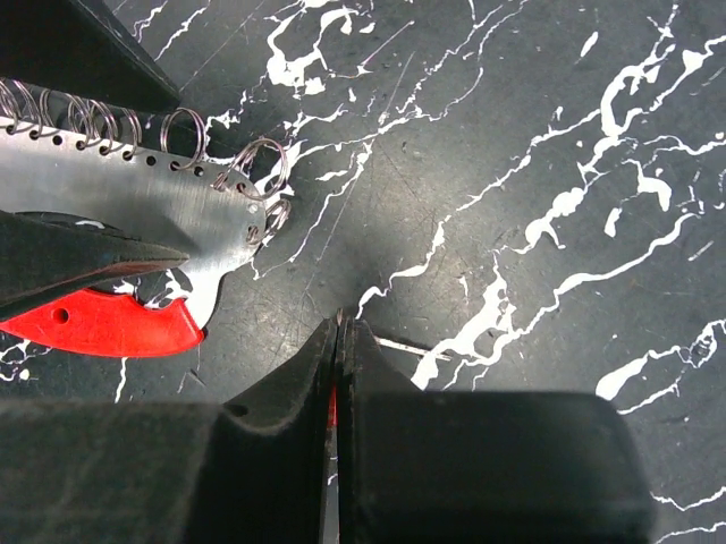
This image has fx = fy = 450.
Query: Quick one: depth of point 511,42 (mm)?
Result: 171
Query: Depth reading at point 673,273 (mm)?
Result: 174
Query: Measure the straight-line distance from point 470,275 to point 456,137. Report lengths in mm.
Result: 55
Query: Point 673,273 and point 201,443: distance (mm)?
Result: 196
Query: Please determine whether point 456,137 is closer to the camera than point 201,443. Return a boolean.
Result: False
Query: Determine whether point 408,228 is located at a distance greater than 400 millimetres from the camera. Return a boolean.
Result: False
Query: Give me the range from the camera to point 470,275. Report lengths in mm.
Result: 178
